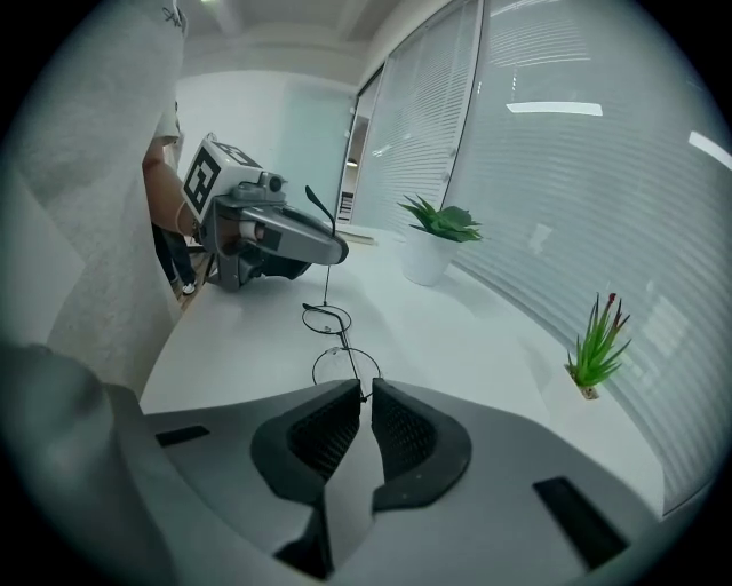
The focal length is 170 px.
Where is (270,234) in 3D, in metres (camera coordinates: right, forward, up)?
(-0.085, 0.136, 0.053)

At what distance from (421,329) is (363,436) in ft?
0.470

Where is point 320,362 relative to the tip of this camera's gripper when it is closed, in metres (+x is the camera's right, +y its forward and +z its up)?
(-0.034, 0.037, -0.007)

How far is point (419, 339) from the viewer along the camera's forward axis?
0.630ft

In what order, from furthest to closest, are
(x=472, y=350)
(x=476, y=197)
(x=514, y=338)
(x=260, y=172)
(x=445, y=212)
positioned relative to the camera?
(x=476, y=197) > (x=445, y=212) > (x=514, y=338) > (x=472, y=350) > (x=260, y=172)

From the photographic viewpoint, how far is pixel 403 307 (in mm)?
246

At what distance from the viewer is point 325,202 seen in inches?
85.86

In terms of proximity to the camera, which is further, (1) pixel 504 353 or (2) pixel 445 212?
(2) pixel 445 212

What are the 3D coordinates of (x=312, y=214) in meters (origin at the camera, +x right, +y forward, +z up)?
(-0.757, 2.224, 1.103)

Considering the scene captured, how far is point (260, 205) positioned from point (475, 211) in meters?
0.570

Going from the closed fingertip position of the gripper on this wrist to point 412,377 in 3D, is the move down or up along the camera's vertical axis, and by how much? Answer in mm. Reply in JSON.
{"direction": "down", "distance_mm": 23}

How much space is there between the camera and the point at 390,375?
0.144m

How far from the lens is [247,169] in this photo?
0.134m

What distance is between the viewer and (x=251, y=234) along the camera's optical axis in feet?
0.447

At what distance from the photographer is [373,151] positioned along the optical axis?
1107mm

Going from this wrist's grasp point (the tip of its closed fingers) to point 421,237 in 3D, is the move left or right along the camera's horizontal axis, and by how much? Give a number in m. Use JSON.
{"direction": "right", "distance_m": 0.099}

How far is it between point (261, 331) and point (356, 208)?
1.500m

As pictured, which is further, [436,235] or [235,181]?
[436,235]

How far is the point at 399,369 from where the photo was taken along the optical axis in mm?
152

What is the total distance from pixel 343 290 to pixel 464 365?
0.188 metres

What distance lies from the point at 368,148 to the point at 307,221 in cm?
150.8

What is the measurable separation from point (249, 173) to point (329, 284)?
179 mm

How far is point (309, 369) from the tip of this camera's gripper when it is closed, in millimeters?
52

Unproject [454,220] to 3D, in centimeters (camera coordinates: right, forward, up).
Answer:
(16.3, 28.9, 13.7)

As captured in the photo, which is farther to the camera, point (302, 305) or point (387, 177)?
point (387, 177)

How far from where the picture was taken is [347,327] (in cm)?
18.7

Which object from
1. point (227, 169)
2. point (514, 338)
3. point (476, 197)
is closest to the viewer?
point (227, 169)
